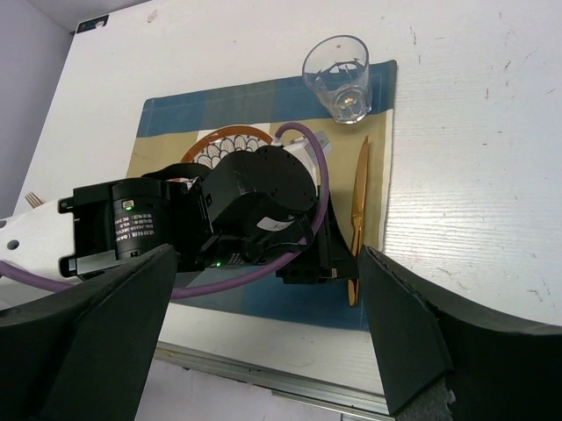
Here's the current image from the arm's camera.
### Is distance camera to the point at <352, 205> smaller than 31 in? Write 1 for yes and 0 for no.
1

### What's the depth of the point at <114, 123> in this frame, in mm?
699 mm

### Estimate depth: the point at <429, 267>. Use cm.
39.3 cm

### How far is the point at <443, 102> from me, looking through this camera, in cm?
44.1 cm

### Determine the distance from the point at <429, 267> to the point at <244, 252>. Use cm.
23.0 cm

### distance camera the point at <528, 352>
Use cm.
4.9 cm

